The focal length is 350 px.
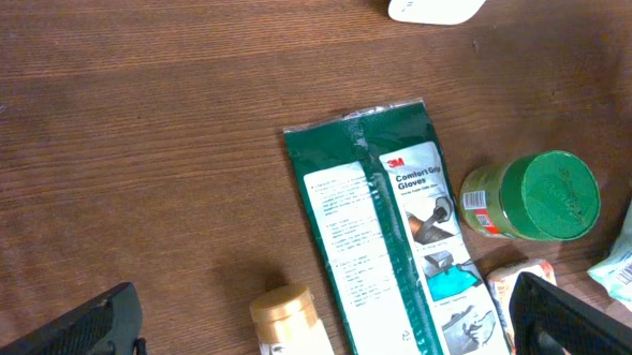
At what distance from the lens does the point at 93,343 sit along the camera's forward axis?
2.98 inches

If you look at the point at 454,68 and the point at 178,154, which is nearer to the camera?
the point at 178,154

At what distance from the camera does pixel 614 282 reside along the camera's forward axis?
317 millimetres

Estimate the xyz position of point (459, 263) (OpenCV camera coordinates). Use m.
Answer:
(0.124, 0.074, 0.300)

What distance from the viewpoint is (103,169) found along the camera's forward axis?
285 mm

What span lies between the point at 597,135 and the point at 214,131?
15.51 inches

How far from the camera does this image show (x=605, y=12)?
393 millimetres

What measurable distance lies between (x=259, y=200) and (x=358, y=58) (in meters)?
0.17

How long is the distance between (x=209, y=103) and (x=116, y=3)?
12.2 cm

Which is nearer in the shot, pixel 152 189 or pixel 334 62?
pixel 152 189

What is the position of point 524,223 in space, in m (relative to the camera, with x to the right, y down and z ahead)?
(0.151, 0.034, 0.251)

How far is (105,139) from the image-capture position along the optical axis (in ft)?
0.95

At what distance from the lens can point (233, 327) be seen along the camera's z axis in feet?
0.93

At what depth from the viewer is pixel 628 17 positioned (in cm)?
39.7

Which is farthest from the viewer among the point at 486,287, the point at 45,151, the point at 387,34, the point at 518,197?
the point at 387,34

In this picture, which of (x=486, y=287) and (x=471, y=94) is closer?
(x=486, y=287)

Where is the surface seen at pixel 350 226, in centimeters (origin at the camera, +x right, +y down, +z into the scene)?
(2.9, 4.2, 29.9)

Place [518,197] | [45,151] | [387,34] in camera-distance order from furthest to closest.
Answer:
[387,34] > [45,151] > [518,197]

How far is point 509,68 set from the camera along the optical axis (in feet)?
1.19

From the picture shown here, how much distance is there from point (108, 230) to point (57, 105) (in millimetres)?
113

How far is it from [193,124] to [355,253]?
17.8cm

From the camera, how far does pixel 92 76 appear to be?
0.29 m

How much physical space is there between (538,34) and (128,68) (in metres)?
0.41
